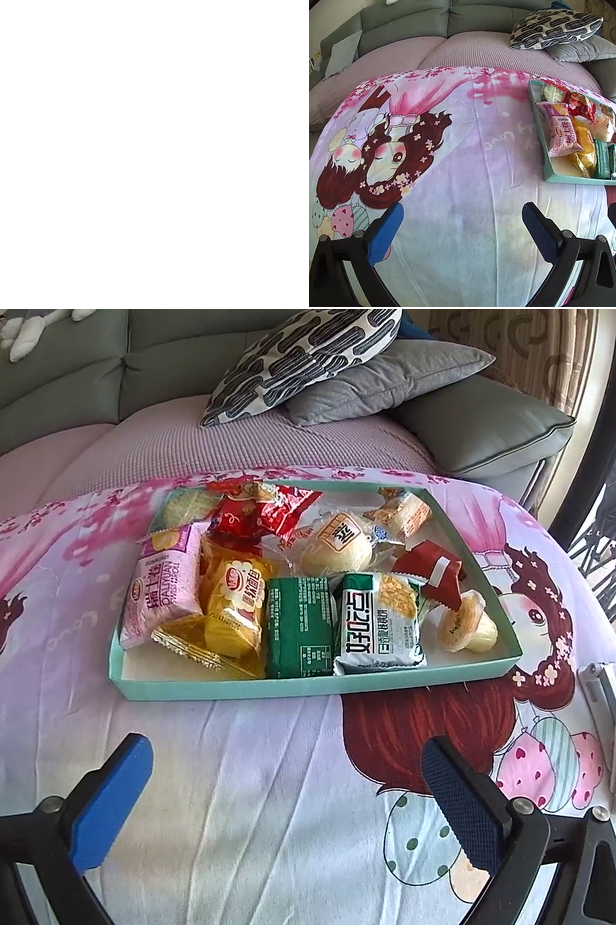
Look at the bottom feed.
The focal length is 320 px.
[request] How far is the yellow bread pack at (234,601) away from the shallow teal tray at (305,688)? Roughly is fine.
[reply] 0.07 m.
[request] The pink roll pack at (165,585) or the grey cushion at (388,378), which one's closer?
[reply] The pink roll pack.
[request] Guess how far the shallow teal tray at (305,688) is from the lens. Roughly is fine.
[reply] 0.19 m.
